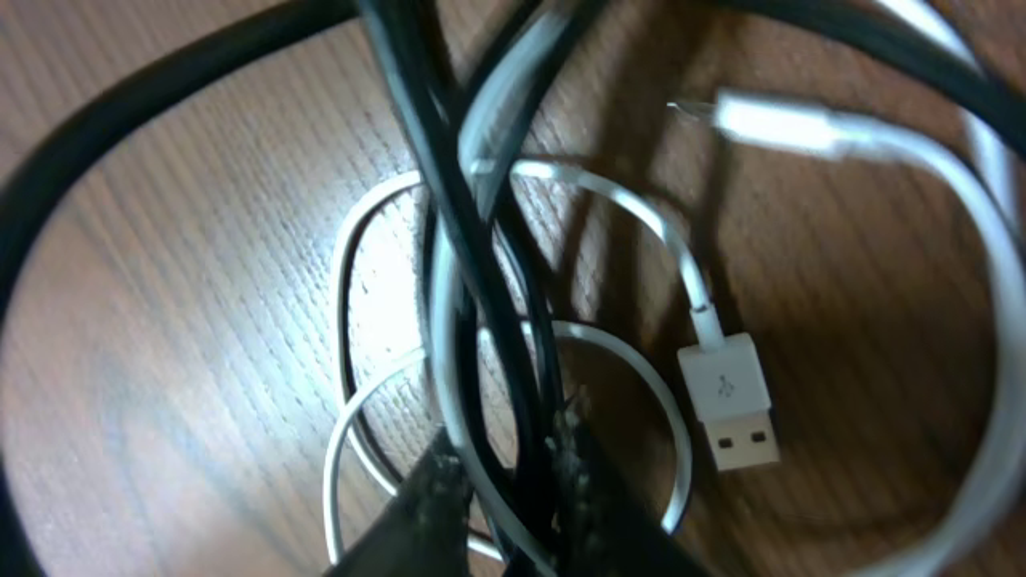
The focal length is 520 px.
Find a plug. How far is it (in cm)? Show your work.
Location: (725, 379)
Edge pixels: (697, 414), (768, 394)
Apparent span = √((768 - 697)² + (414 - 394)²) = 74 px
Physical span ≈ 1.4 cm
Distance = focal length × physical span / apparent span = 520 × 1.4 / 74 = 9.8 cm
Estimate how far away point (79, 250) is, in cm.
16.2
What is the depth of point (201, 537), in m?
0.18
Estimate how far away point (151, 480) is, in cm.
17.9
